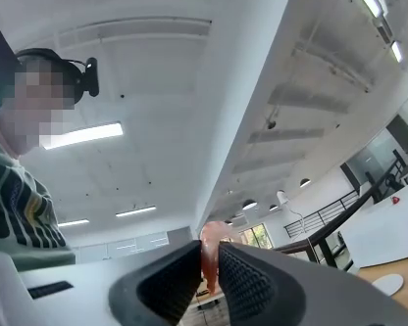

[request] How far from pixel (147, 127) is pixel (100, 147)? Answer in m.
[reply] 1.16 metres
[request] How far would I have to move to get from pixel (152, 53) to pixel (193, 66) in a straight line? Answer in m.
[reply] 0.66 metres
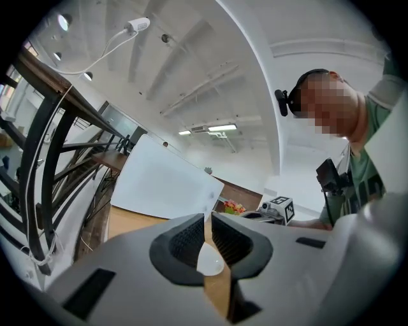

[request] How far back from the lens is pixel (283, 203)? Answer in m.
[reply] 0.23 metres
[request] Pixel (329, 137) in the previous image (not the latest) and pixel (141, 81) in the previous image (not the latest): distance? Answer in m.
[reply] 7.19 metres
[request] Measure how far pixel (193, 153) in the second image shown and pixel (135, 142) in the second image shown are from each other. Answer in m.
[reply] 4.31 metres
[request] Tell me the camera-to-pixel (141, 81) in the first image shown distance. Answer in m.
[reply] 2.13 metres
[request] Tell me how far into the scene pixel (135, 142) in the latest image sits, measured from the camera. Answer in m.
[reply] 5.82 metres
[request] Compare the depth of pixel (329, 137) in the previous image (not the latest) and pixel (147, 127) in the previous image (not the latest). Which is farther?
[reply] pixel (329, 137) in the previous image (not the latest)
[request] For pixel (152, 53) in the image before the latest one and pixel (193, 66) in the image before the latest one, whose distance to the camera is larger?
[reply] pixel (193, 66) in the image before the latest one
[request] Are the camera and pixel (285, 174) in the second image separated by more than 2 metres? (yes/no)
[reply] yes
